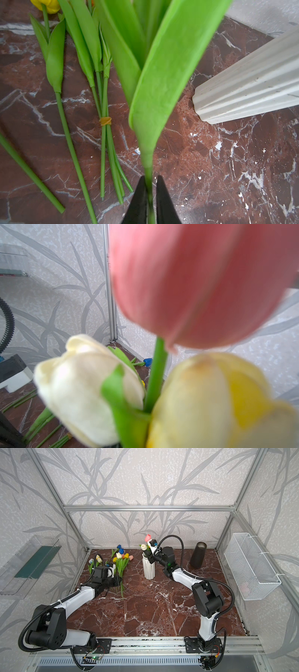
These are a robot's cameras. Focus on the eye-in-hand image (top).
1. Tell me the distance from the viewpoint to the spot at (16, 78).
161 millimetres.
2. need distance the spot at (82, 78) to the spot at (226, 166)
307 millimetres.
3. how far away is the spot at (24, 127) from the camera in this shot
154 millimetres.
4. Tell me the distance from the camera to the spot at (226, 166).
256 millimetres.
